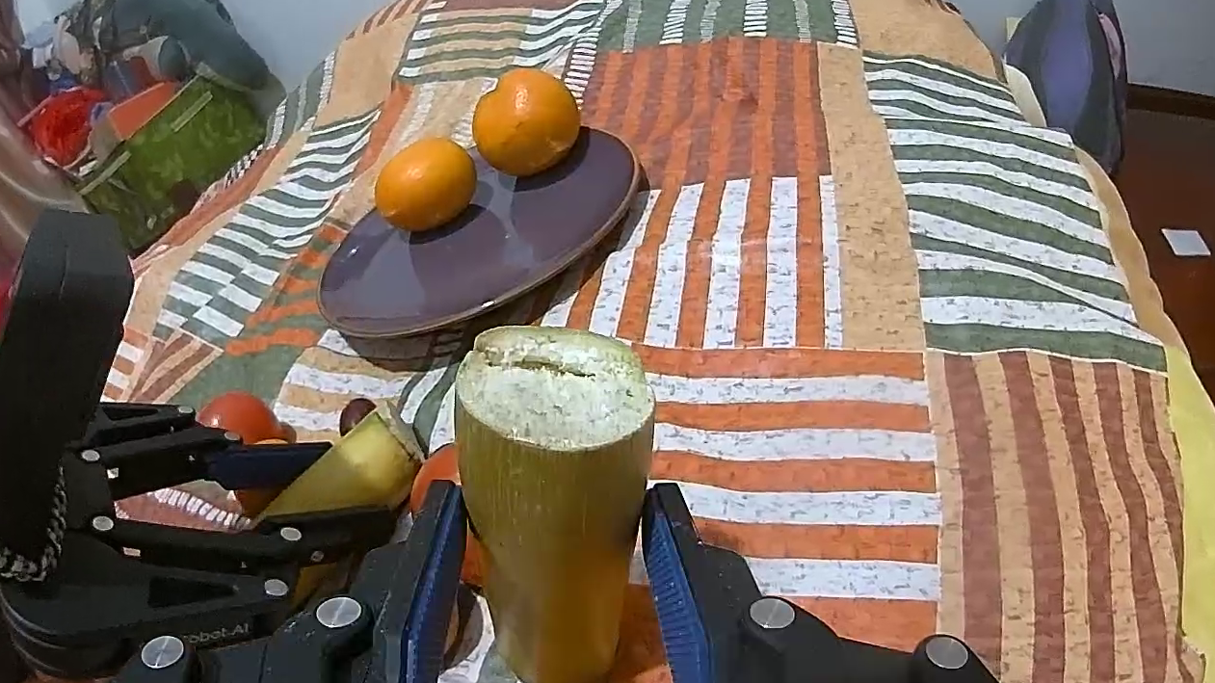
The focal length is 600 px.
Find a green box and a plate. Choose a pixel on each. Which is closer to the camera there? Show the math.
Green box: pixel (188, 146), depth ≈ 132.9 cm
Plate: pixel (391, 281), depth ≈ 32.7 cm
Compare the depths: 32.7 < 132.9
Answer: plate
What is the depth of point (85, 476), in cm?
14.3
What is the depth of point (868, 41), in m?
0.34
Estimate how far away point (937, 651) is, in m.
0.06
